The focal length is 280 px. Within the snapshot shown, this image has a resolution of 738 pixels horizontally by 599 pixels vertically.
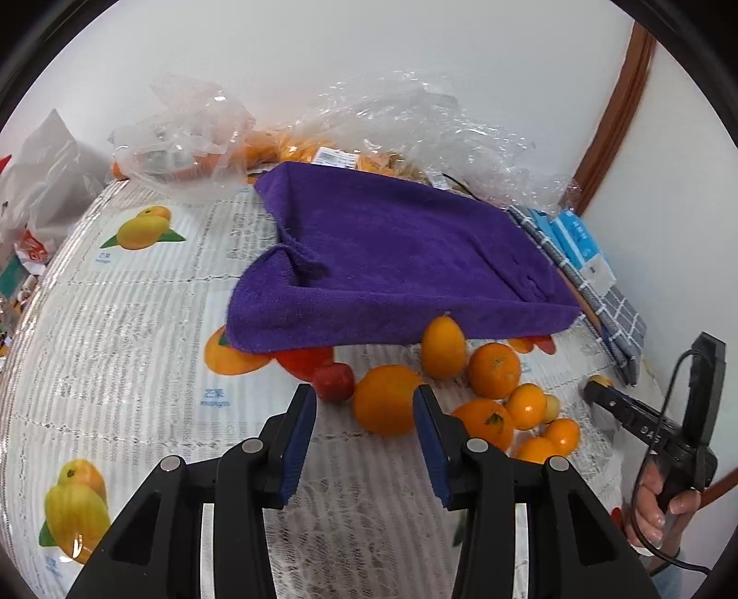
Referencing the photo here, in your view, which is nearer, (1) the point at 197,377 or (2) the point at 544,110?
(1) the point at 197,377

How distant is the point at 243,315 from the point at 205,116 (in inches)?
7.87

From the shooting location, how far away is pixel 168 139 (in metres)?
0.185

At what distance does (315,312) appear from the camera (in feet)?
0.529

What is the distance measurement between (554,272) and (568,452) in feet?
0.783

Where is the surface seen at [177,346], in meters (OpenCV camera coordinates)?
(-0.116, 0.016, 0.148)

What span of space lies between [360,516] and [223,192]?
0.322 metres

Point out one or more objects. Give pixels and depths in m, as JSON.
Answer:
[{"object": "purple towel", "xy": [392, 257], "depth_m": 0.257}, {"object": "pointed yellow-orange fruit", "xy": [442, 347], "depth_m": 0.176}, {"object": "large orange", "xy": [387, 401], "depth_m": 0.140}, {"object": "small red fruit", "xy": [334, 379], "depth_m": 0.151}]

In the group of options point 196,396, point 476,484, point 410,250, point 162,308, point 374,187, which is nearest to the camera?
point 476,484

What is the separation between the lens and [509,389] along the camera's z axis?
0.175 meters

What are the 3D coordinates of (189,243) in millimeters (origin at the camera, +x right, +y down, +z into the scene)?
(-151, -66, 205)

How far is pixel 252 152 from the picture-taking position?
309mm

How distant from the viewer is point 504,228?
0.363 m

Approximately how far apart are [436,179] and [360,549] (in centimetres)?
43.9

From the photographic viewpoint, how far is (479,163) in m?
0.438

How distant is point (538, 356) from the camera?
0.797ft

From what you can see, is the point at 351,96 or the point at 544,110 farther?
the point at 544,110

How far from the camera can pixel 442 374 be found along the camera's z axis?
0.585 ft
